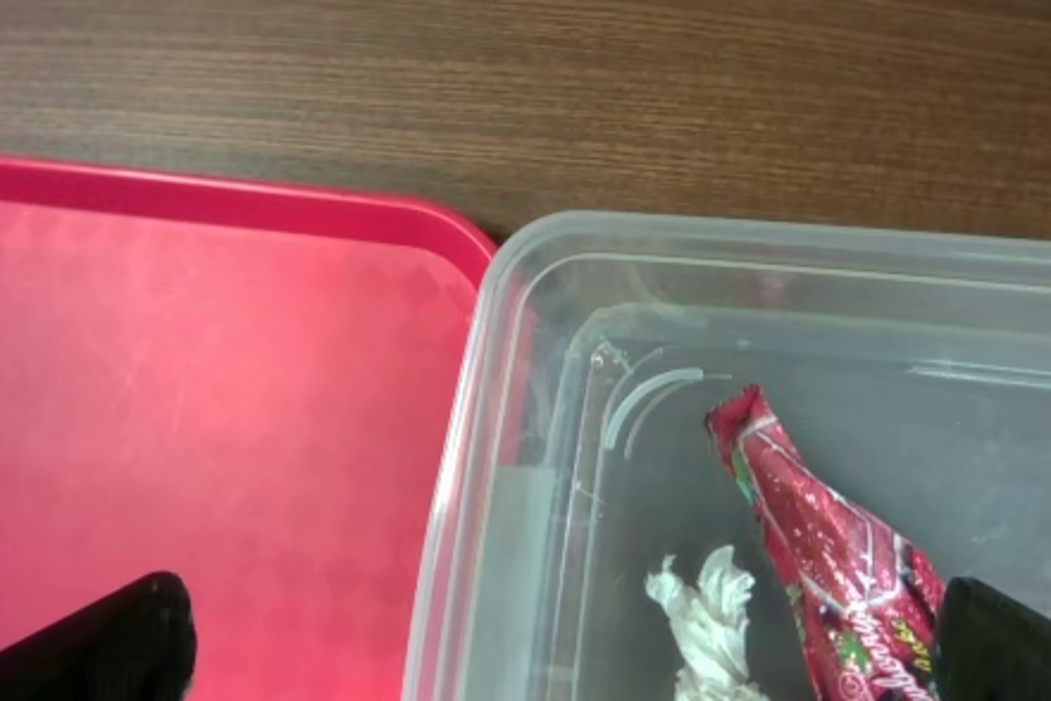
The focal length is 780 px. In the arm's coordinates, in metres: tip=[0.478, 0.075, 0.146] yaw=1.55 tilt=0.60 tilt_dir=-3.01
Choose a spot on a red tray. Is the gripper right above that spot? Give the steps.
Red tray: at (132, 356)
Going straight down, the gripper lands at: (613, 520)
Offset right in the picture ~ -0.171 m
Offset up in the picture ~ 0.053 m
Picture right, in the arm's axes = (cos(yaw), sin(yaw)) = (cos(1.55), sin(1.55)) = (0.021, 1.000)
Picture up, in the arm's axes = (-sin(yaw), cos(yaw)) = (-1.000, 0.021)
Move = offset right * picture right + offset up * picture up = -0.171 * (0.021, 1.000) + 0.053 * (-1.000, 0.021) = (-0.057, -0.170) m
Target = tip + move = (0.478, 0.075) + (-0.057, -0.170) = (0.421, -0.095) m
Distance to move = sqrt((-0.057)**2 + (-0.170)**2) = 0.179 m
Lined up (within 0.02 m)? 0.179 >= 0.02, so no
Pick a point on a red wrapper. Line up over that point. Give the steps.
Red wrapper: at (863, 582)
Going straight down, the gripper lands at: (613, 520)
Offset right in the picture ~ 0.070 m
Offset up in the picture ~ -0.015 m
Picture right, in the arm's axes = (cos(yaw), sin(yaw)) = (cos(1.55), sin(1.55)) = (0.021, 1.000)
Picture up, in the arm's axes = (-sin(yaw), cos(yaw)) = (-1.000, 0.021)
Move = offset right * picture right + offset up * picture up = 0.070 * (0.021, 1.000) + (-0.015) * (-1.000, 0.021) = (0.016, 0.070) m
Target = tip + move = (0.478, 0.075) + (0.016, 0.070) = (0.494, 0.145) m
Distance to move = sqrt(0.016**2 + 0.070**2) = 0.072 m
Lined up to begin with (within 0.02 m)? 0.072 >= 0.02, so no
